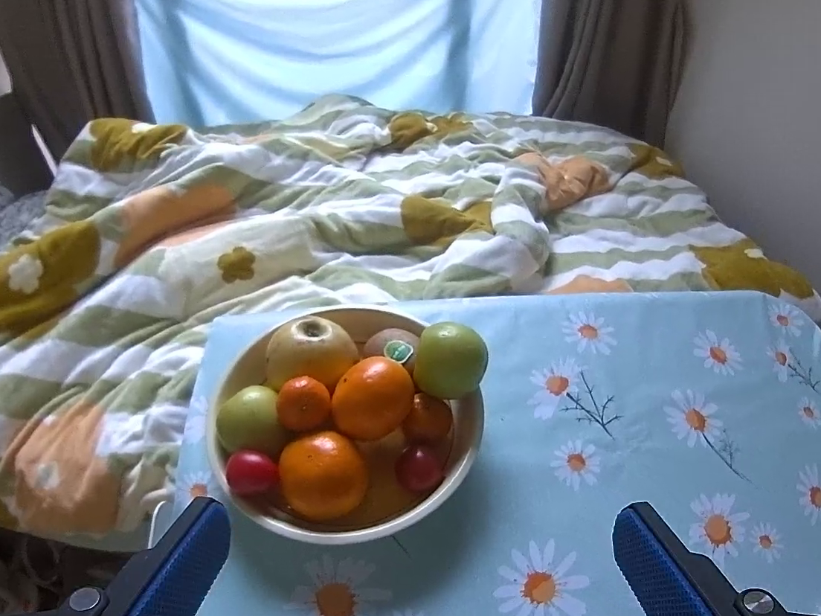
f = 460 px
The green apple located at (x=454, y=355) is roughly 4.7 cm across.
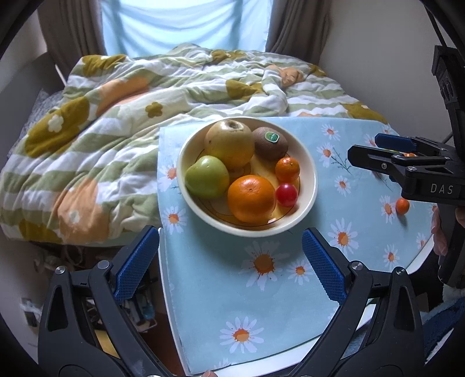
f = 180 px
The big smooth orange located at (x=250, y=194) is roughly 5.5 cm across.
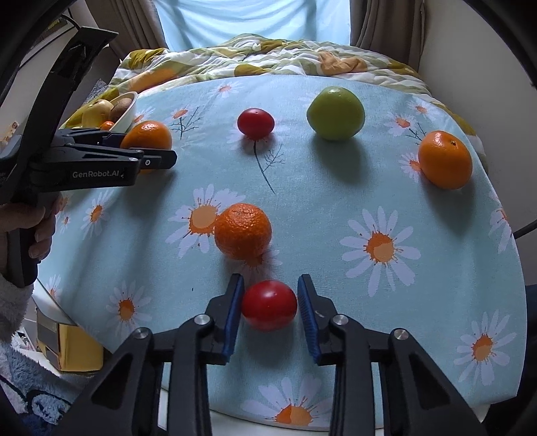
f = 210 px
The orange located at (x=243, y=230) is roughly 3.5 cm across.
